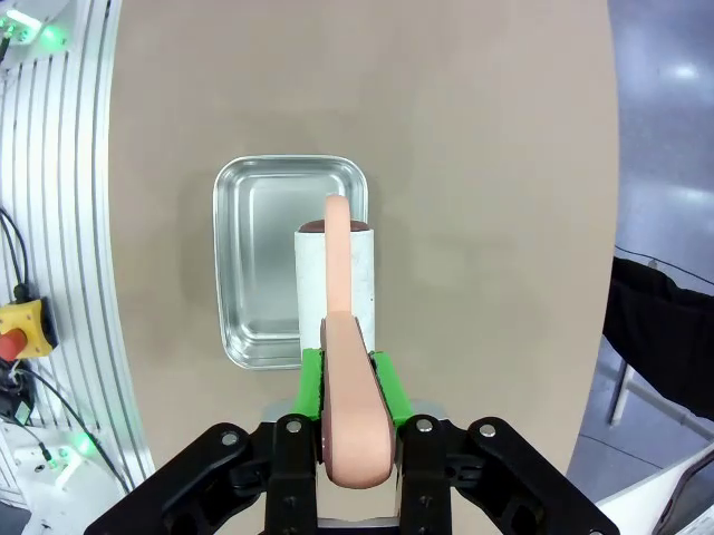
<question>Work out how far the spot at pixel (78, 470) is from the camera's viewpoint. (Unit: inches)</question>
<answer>around 19.4 inches</answer>
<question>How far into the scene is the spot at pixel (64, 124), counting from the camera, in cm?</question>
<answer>around 43.2 centimeters</answer>
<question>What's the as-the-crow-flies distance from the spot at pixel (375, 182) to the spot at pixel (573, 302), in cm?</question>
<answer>around 29.9 centimeters</answer>
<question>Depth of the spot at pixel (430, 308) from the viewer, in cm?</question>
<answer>around 42.8 centimeters</answer>
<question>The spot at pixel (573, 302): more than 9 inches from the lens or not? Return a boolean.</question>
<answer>true</answer>
